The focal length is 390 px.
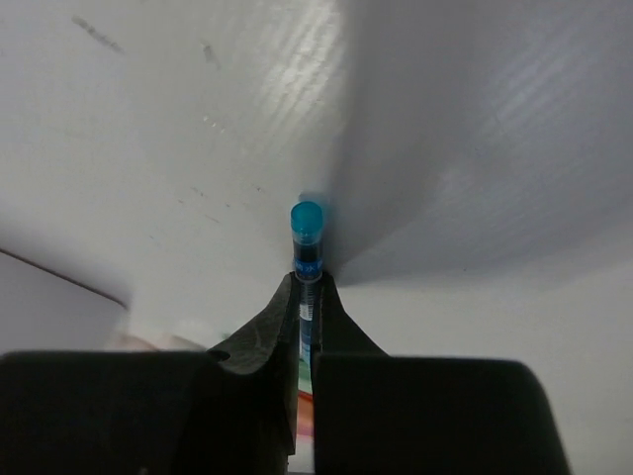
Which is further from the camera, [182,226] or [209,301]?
[209,301]

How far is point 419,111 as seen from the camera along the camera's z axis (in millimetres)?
84

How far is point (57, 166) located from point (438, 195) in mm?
128

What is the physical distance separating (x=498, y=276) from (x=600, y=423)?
12.9 centimetres

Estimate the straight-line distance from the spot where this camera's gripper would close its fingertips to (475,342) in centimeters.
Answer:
7.1

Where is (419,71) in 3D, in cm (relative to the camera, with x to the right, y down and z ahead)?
(1.9, -3.3, 7.7)

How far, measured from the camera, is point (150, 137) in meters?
0.111

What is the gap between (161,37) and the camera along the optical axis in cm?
8.6

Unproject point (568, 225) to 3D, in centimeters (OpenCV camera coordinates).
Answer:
(6.2, -0.2, 9.7)

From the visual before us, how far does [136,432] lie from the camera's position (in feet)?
0.098

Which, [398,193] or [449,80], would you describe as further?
[398,193]

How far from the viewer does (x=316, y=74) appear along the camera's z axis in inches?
3.29

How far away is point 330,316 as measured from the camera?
0.100 metres

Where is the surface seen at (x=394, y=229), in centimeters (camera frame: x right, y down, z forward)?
(2.0, -0.2, 11.5)

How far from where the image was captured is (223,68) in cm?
8.8

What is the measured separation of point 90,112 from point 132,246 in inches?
2.82

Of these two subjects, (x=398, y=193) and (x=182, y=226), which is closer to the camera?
(x=398, y=193)

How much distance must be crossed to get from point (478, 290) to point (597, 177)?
0.054 metres

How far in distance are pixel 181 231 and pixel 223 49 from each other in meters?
0.080

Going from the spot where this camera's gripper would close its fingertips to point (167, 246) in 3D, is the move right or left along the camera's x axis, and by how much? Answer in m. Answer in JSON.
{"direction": "left", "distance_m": 0.059}

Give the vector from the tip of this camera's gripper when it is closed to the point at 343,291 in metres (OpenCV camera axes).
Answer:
(0.013, 0.003, 0.001)

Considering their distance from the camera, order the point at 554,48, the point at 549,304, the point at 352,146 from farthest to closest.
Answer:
the point at 549,304 → the point at 352,146 → the point at 554,48

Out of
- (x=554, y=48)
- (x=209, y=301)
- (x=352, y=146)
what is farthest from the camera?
(x=209, y=301)

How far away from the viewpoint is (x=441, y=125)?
3.35 inches

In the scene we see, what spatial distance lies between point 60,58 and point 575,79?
0.118 metres

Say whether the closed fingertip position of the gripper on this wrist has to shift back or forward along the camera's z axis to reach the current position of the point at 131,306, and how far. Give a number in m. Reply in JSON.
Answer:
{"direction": "forward", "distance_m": 0.075}

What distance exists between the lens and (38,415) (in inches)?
1.21
